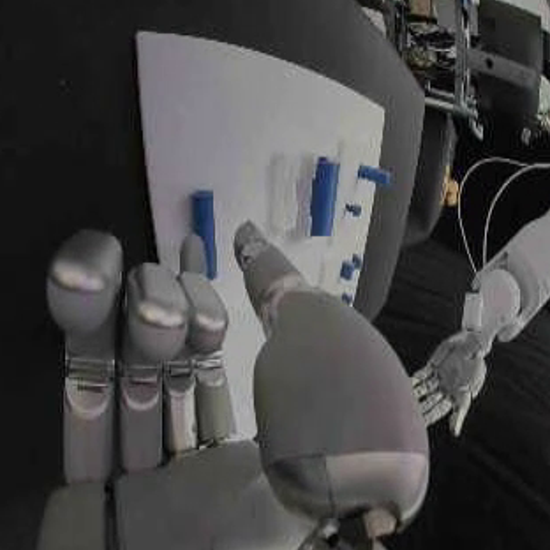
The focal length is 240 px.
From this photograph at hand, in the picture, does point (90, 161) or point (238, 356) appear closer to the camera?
point (90, 161)

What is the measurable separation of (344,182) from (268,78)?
15.9cm

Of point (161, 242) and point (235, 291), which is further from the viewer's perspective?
point (235, 291)

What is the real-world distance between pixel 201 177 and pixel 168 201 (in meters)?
0.028

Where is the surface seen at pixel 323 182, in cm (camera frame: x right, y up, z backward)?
(4.6, 6.9, -21.7)

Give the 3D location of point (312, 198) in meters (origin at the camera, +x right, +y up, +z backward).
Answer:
(0.038, 0.060, -0.227)

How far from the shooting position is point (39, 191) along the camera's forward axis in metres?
0.081

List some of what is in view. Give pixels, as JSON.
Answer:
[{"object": "blue bar", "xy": [203, 228]}]

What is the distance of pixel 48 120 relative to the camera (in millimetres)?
74

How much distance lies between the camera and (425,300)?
166.2 cm

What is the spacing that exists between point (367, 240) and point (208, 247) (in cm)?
38.5

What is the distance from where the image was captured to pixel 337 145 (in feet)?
0.876

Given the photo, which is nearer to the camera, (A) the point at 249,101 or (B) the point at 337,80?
(A) the point at 249,101

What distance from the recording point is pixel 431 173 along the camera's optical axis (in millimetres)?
1207

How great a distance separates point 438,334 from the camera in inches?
54.02

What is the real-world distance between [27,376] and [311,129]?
0.289 m

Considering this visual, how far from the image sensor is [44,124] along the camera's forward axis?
0.073 metres

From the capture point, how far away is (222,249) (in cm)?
18.4
